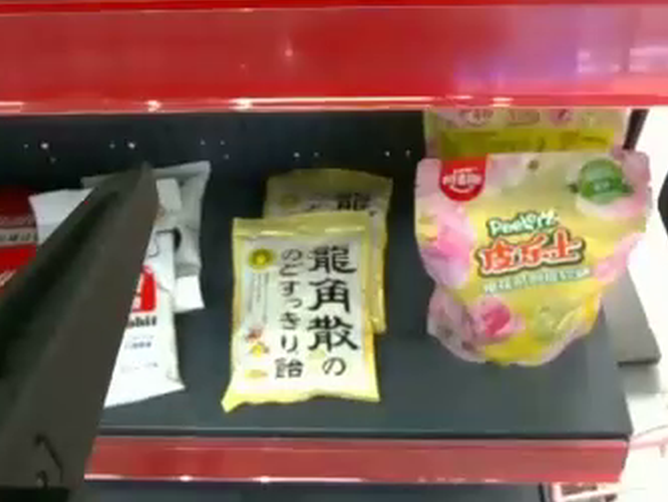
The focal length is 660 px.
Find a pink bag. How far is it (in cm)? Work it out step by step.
Location: (530, 249)
Edge pixels: (423, 263), (628, 254)
Span in pixels = √((628 − 423)² + (263 − 254)²) = 205 px
Real span ≈ 15.2 cm
Distance = focal length × real span / span in pixels = 660 × 15.2 / 205 = 48.9 cm
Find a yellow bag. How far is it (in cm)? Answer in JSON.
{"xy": [299, 310], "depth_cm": 58.4}
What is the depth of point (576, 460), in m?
0.538
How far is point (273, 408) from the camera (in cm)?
55.3
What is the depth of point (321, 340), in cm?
57.1
